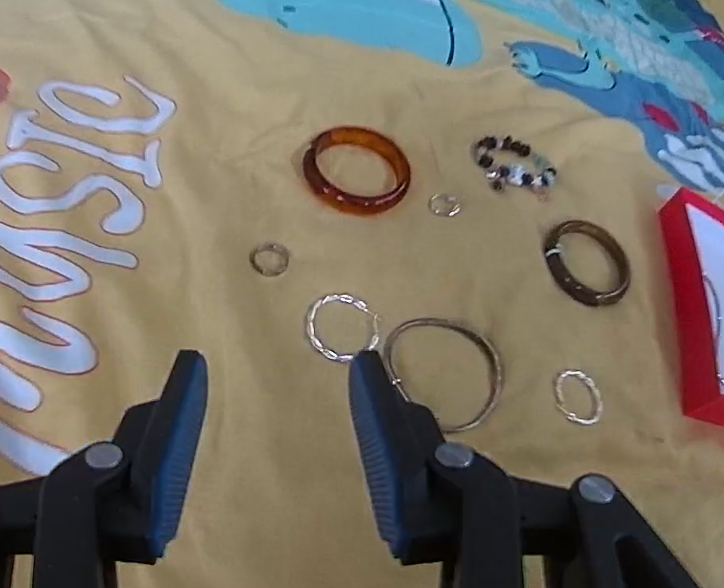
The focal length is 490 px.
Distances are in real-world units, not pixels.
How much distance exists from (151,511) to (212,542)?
0.140 m

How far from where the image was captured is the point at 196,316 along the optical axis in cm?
24.0

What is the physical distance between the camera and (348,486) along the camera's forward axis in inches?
8.53

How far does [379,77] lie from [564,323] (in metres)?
0.251

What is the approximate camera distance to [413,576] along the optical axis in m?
0.200

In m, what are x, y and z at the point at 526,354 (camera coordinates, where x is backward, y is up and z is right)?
(-0.291, -0.039, 0.103)

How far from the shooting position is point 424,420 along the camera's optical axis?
9.6 centimetres

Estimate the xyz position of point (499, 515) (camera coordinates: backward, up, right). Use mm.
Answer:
(-70, -35, 23)

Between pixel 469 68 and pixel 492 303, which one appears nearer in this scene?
pixel 492 303

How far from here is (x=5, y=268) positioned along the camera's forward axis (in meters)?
0.211

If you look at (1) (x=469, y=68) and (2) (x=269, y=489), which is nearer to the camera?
(2) (x=269, y=489)

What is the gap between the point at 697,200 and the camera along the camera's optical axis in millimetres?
382

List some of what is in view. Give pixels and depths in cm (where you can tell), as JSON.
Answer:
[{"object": "bedspread", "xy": [48, 58], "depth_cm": 30.6}, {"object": "dark brown bangle", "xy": [588, 263]}, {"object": "large thin hoop", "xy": [444, 373]}, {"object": "amber bangle", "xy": [355, 171]}, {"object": "beaded bracelet", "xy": [514, 175]}]

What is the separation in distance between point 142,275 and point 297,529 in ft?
0.499

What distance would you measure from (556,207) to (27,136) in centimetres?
40.2

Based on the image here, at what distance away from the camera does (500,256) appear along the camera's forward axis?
0.329 meters

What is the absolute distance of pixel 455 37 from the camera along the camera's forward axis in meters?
0.482

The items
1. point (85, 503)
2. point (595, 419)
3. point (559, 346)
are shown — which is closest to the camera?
point (85, 503)
